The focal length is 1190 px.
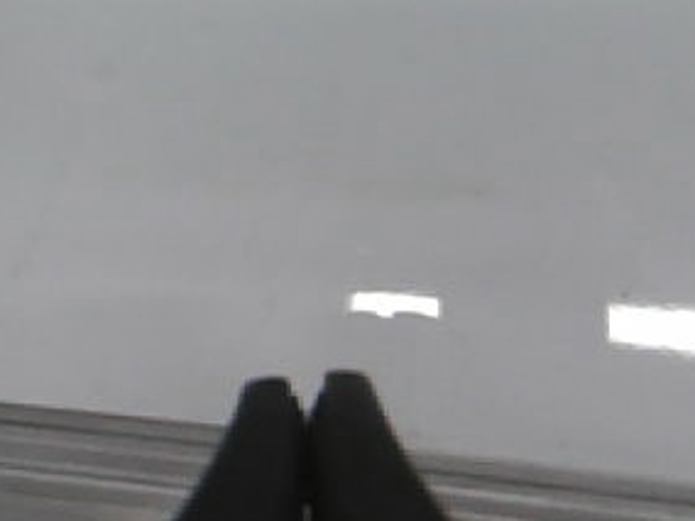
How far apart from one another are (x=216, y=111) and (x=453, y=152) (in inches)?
1.36

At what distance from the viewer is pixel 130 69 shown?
0.172 meters

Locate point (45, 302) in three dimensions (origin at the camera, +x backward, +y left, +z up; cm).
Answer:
(-17.3, 4.4, -0.6)

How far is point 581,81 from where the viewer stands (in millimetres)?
164

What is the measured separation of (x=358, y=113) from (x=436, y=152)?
1.2cm

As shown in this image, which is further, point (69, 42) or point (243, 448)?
point (69, 42)

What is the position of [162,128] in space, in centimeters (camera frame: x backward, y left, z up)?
(-17.2, 2.7, 1.9)

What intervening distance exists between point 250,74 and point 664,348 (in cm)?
6.8

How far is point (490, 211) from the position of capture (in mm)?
166

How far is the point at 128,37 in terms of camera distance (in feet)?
0.565

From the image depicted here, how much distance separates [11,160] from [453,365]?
71 millimetres

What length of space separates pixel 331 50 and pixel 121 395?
0.057 metres

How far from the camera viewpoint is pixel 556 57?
0.541ft

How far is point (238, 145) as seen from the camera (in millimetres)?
170

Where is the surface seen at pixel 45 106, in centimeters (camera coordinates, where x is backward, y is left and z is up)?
(-17.4, 4.5, 2.3)

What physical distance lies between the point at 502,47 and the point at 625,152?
2.2 cm

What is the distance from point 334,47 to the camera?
0.168 metres

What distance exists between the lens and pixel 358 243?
168mm

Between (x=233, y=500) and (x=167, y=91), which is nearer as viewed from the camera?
(x=233, y=500)

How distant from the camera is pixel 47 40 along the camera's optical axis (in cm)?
17.4

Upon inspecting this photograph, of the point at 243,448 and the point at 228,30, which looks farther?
the point at 228,30
